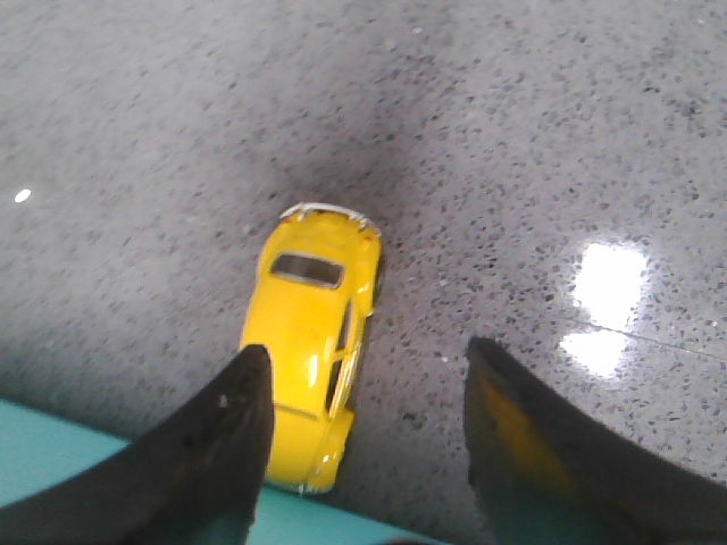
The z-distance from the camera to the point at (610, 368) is 8.1 inches.
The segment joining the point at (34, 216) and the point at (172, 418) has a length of 8.5 inches.
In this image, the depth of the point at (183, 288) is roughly 9.5 inches.
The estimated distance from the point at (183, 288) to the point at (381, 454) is 4.2 inches.
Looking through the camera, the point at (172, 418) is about 3.2 inches away.
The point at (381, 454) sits 8.8 inches from the camera.
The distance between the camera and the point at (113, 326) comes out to 9.7 inches.
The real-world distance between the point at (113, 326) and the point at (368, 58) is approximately 6.2 inches.
